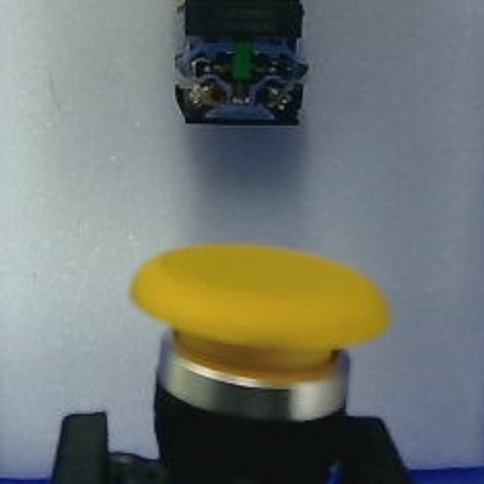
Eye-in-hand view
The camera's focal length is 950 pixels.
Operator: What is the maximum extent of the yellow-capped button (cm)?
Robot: 3.9 cm.
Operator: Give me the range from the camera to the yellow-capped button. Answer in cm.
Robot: 14.0 cm.
